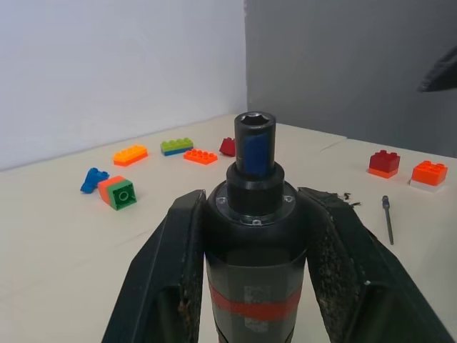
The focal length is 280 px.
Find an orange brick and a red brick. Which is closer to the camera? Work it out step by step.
Orange brick: at (428, 173), depth: about 37.4 cm
Red brick: at (384, 162), depth: about 41.7 cm
Compare the depths: 37.4 < 41.7
Closer to the camera: orange brick
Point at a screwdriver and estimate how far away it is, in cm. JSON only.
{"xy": [255, 214], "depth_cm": 8.0}
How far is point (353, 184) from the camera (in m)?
0.410
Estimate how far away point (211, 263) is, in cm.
8.7
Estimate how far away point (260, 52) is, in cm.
80.3
